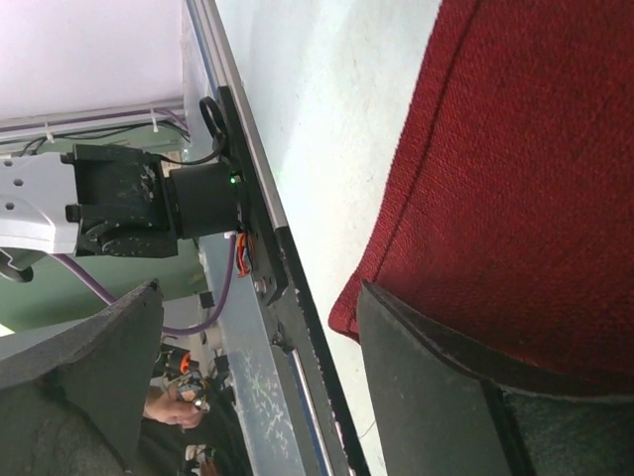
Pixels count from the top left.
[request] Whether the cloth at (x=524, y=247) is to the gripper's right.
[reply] Yep
